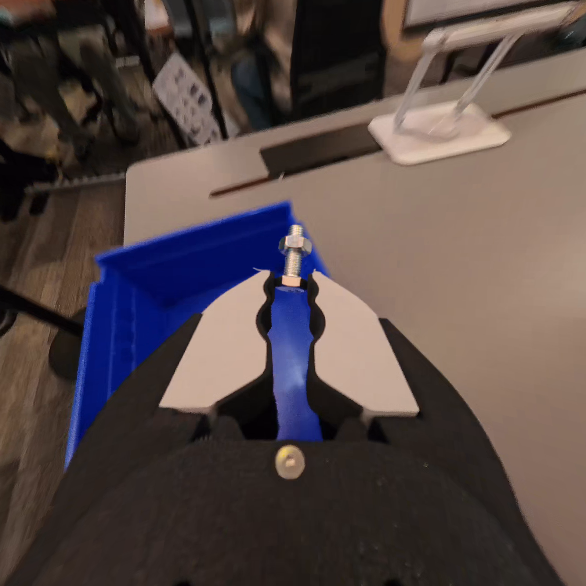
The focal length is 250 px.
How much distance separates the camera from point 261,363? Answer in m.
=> 0.075 metres
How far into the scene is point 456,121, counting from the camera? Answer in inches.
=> 19.7 inches
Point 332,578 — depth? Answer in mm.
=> 37 millimetres
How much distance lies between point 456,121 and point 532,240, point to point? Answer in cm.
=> 31.6 centimetres
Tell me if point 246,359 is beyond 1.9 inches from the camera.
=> Yes
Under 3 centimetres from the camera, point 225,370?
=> No
